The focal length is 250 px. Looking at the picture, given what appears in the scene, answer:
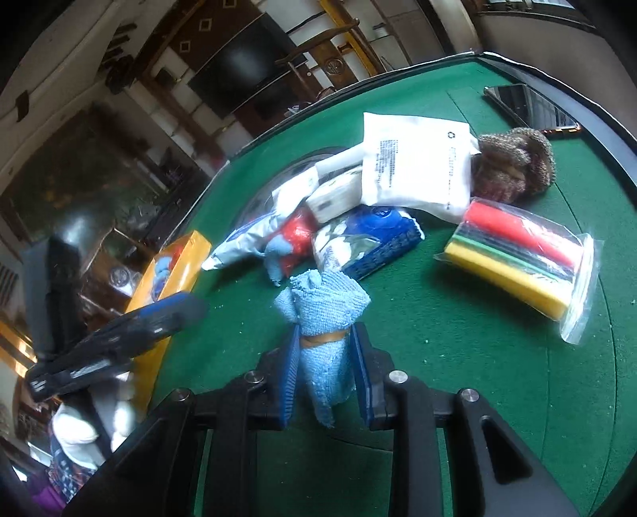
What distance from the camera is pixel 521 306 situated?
98mm

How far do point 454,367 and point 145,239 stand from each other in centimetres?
195.0

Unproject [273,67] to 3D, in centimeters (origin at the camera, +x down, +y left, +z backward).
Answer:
(-190.5, 43.6, -171.0)

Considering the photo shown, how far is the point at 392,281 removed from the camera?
0.518 ft

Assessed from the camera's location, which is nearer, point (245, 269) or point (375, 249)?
point (375, 249)

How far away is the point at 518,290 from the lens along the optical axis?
0.092 meters

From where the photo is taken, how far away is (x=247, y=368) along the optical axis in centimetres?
18.6

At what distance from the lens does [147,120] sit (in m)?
2.244

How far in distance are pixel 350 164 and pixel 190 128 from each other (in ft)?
10.686

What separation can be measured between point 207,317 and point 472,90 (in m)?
0.494

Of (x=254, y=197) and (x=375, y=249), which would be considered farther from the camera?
(x=254, y=197)

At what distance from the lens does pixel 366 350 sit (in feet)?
0.305

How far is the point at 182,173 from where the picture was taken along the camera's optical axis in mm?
3008

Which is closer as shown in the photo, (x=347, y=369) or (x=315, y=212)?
(x=347, y=369)

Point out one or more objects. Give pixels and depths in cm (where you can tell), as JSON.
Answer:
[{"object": "rolled light-blue cloth", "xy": [325, 314], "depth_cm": 10.4}, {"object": "phone", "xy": [530, 107]}, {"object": "blue pack", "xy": [370, 239], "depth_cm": 15.3}, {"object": "white pouch", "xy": [416, 175], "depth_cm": 14.1}]

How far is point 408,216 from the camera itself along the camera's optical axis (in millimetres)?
146

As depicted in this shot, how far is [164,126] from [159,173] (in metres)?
0.755

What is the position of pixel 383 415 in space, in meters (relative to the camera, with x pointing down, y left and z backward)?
(0.045, -0.020, -0.063)
